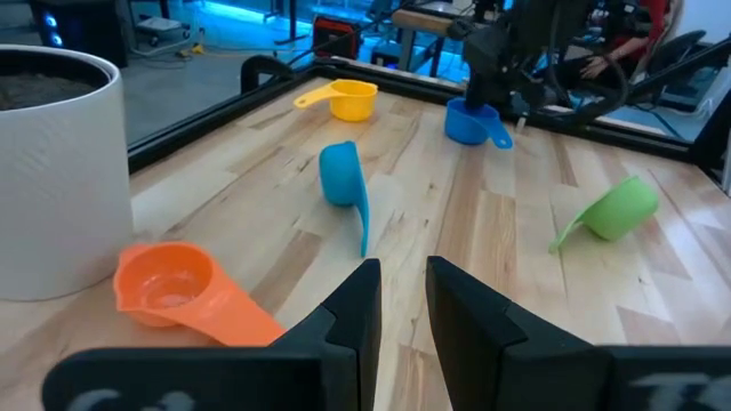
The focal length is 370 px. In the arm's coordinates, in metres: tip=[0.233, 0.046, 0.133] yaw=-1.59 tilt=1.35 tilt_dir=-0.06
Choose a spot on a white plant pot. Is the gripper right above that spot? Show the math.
White plant pot: at (64, 175)
Spot straight below the gripper: below the picture
Error right in the picture ~ -0.187 m
Error up in the picture ~ 0.112 m
Picture right, in the arm's axes = (cos(yaw), sin(yaw)) = (cos(-1.59), sin(-1.59)) = (-0.019, -1.000)
Picture up, in the arm's axes = (-sin(yaw), cos(yaw)) = (1.000, -0.019)
Move = error right * picture right + error up * picture up = -0.187 * (-0.019, -1.000) + 0.112 * (1.000, -0.019) = (0.116, 0.185) m
New position = tip + move = (0.233, 0.046) + (0.116, 0.185) = (0.349, 0.231) m
Distance to move = sqrt(0.116**2 + 0.185**2) = 0.218 m
Lined up (within 0.02 m)? 0.218 >= 0.02, so no
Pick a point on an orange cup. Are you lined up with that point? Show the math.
Orange cup: at (176, 289)
Spot straight below the gripper: below the picture
Error right in the picture ~ -0.131 m
Error up in the picture ~ 0.110 m
Picture right, in the arm's axes = (cos(yaw), sin(yaw)) = (cos(-1.59), sin(-1.59)) = (-0.019, -1.000)
Picture up, in the arm's axes = (-sin(yaw), cos(yaw)) = (1.000, -0.019)
Move = error right * picture right + error up * picture up = -0.131 * (-0.019, -1.000) + 0.110 * (1.000, -0.019) = (0.112, 0.129) m
New position = tip + move = (0.233, 0.046) + (0.112, 0.129) = (0.345, 0.175) m
Distance to move = sqrt(0.112**2 + 0.129**2) = 0.171 m
Lined up (within 0.02 m)? 0.171 >= 0.02, so no
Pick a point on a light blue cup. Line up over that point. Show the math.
Light blue cup: at (340, 172)
Spot straight below the gripper: below the picture
Error right in the picture ~ -0.025 m
Error up in the picture ~ 0.242 m
Picture right, in the arm's axes = (cos(yaw), sin(yaw)) = (cos(-1.59), sin(-1.59)) = (-0.019, -1.000)
Picture up, in the arm's axes = (-sin(yaw), cos(yaw)) = (1.000, -0.019)
Move = error right * picture right + error up * picture up = -0.025 * (-0.019, -1.000) + 0.242 * (1.000, -0.019) = (0.242, 0.020) m
New position = tip + move = (0.233, 0.046) + (0.242, 0.020) = (0.475, 0.066) m
Distance to move = sqrt(0.242**2 + 0.020**2) = 0.243 m
Lined up already (within 0.02 m)? 0.243 >= 0.02, so no
